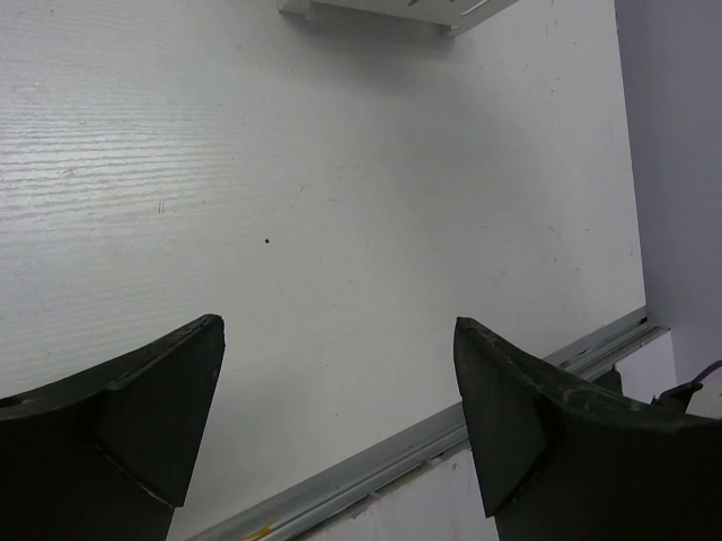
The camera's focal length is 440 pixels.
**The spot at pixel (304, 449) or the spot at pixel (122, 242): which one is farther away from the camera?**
The spot at pixel (304, 449) lies farther out.

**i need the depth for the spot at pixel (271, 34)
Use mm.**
Maybe 305 mm.

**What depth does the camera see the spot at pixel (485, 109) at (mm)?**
Somewhere near 439 mm.

